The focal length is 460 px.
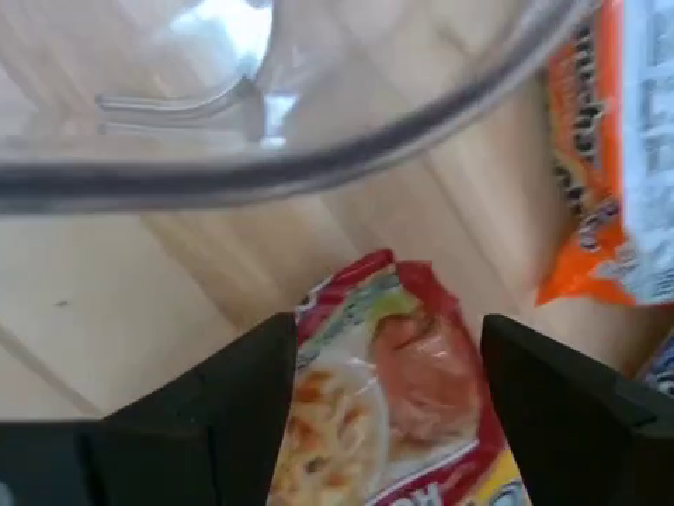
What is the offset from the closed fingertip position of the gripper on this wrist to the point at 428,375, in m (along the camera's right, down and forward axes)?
(0.012, 0.012, 0.006)

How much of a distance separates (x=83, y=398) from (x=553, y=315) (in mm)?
160

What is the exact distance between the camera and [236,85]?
4.81 inches

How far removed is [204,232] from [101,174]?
3.0 centimetres

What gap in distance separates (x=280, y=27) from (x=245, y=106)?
2.3cm

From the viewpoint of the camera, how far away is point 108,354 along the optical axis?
0.413ft

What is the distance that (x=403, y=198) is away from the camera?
5.62 inches

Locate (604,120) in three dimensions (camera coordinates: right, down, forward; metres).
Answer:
(0.079, -0.039, 0.133)

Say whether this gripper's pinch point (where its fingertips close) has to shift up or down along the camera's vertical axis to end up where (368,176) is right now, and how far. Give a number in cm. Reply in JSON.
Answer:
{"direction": "up", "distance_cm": 4.2}

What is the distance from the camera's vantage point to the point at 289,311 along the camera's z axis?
0.14 metres

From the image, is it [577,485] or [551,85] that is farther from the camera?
[551,85]

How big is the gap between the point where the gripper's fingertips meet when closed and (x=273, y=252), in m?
0.04

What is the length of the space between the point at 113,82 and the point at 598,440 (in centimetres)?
12.6

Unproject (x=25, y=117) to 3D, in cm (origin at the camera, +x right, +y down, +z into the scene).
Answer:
(-7.6, -3.3, 10.9)

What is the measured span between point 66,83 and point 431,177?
0.10 metres

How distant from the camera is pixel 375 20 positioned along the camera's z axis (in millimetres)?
129

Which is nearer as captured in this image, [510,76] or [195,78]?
[195,78]

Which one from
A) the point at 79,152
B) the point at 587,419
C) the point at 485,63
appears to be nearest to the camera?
the point at 587,419

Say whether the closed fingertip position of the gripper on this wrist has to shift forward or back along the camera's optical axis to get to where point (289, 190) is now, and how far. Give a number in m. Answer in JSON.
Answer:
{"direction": "forward", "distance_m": 0.023}

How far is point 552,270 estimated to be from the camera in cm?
16.2

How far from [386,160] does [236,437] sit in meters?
0.10

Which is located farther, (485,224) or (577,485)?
(485,224)

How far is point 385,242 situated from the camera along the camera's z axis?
14.3cm

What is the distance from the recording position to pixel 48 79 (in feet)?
0.36

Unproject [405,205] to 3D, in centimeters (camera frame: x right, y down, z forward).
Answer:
(2.2, -1.5, 14.3)

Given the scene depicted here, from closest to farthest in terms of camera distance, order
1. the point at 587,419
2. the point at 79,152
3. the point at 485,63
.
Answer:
the point at 587,419, the point at 79,152, the point at 485,63

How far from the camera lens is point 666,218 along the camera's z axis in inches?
5.48
